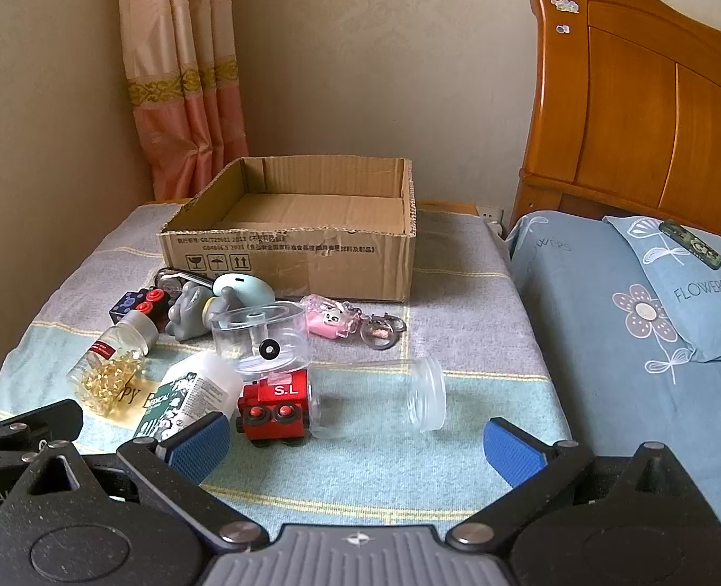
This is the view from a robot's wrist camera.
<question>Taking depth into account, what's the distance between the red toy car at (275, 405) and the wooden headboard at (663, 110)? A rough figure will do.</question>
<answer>about 100 centimeters</answer>
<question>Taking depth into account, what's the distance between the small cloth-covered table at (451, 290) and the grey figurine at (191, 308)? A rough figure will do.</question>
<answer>about 26 centimeters</answer>
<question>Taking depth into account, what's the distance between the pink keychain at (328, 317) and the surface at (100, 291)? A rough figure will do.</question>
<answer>about 29 centimeters</answer>
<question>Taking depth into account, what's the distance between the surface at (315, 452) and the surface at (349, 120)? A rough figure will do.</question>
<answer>about 92 centimeters</answer>
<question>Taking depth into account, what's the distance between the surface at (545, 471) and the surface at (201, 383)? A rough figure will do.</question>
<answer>about 21 centimeters</answer>
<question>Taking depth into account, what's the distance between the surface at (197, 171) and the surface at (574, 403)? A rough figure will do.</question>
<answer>about 82 centimeters</answer>
